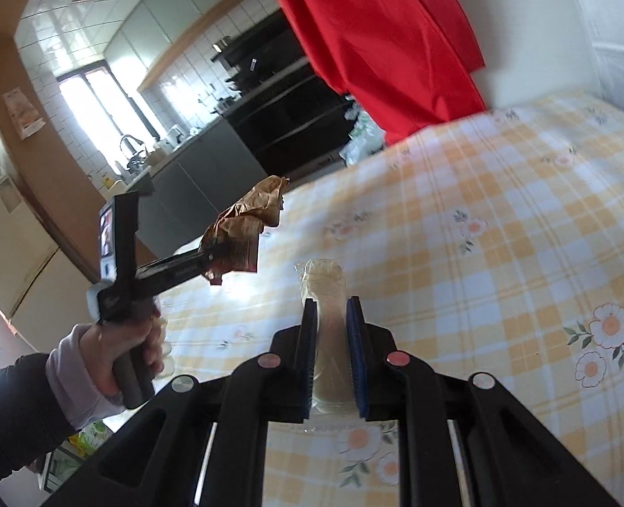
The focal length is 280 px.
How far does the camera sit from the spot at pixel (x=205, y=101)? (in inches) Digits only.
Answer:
91.7
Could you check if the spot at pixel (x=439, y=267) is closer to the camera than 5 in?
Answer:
no
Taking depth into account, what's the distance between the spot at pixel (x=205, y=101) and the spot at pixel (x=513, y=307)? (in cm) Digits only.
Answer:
292.2
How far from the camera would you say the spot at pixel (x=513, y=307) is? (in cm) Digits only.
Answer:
17.6
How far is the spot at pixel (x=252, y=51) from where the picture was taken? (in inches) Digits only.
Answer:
72.9
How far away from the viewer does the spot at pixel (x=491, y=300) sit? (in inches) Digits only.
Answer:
7.6
